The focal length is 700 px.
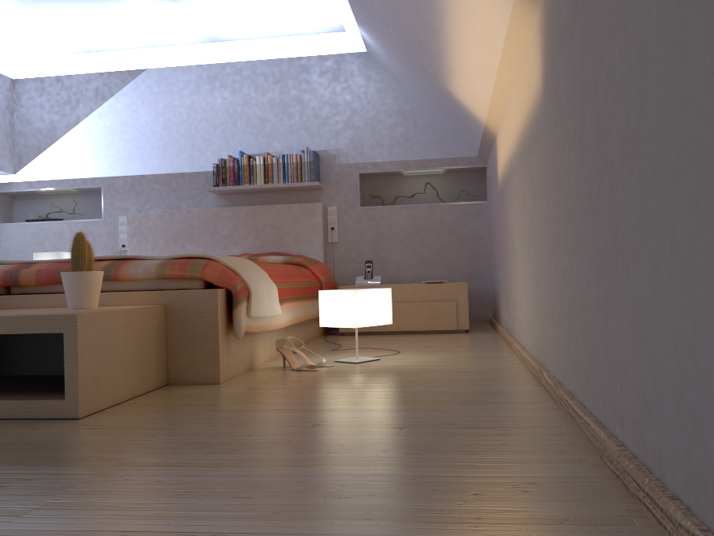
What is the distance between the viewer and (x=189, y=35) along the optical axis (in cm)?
562

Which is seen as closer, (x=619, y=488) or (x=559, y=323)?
(x=619, y=488)

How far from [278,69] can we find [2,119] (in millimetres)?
2387

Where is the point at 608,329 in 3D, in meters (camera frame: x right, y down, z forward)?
(0.51, 0.13, 1.43)

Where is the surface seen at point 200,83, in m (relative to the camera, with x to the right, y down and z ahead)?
(-1.31, -1.54, 5.81)

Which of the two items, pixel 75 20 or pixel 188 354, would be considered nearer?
pixel 188 354

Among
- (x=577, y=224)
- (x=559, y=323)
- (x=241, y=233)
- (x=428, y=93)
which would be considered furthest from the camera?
(x=241, y=233)

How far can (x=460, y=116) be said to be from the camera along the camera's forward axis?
4.74m

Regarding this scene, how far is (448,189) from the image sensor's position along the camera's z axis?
5832 mm

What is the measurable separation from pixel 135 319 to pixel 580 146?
1.56 metres

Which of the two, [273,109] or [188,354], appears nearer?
[188,354]

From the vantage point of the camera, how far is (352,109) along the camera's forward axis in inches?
222

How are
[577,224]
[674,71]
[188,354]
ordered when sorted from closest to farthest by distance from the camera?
[674,71]
[577,224]
[188,354]

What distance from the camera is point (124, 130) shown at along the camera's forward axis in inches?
232

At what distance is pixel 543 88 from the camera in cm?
224

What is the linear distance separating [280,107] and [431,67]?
1.84 m

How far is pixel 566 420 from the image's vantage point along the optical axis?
1803 mm

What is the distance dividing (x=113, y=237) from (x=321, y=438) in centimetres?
470

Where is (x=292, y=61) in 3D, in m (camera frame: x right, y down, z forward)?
(-0.53, -1.69, 5.71)

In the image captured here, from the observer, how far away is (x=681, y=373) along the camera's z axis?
0.99 meters

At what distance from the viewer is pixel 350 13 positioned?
489 centimetres

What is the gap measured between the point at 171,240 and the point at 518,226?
3.41 metres

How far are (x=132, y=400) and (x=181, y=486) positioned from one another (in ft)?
3.59
